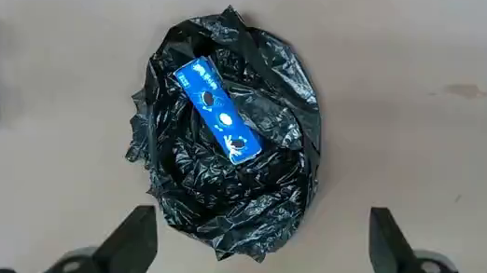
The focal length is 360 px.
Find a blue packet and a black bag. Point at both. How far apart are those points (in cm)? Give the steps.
Blue packet: pixel (199, 78), depth ≈ 54.1 cm
Black bag: pixel (246, 207), depth ≈ 61.3 cm
Difference across the image ≈ 22.4 cm
Depth difference = 61.3 − 54.1 = 7.2 cm
Distance = √(difference across the image² + depth difference²) = √(22.4² + 7.2²) = 23.5 cm
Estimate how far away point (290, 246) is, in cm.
69.3
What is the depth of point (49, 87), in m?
0.614
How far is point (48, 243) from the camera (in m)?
0.696
